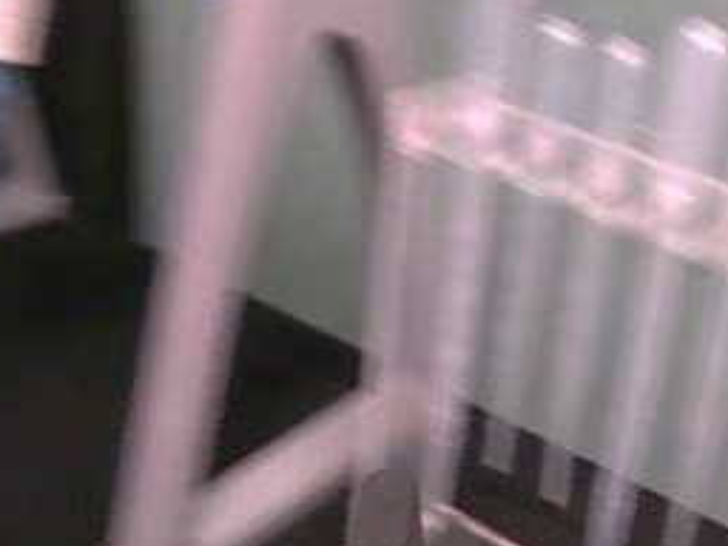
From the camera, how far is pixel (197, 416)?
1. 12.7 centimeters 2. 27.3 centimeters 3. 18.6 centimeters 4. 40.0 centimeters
4. 40.0 centimeters
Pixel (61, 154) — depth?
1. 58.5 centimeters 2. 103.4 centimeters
2. 103.4 centimeters
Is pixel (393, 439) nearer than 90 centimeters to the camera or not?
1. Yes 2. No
1. Yes
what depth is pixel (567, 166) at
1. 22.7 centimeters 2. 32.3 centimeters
2. 32.3 centimeters
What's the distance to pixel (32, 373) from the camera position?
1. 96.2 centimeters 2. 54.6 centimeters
2. 54.6 centimeters
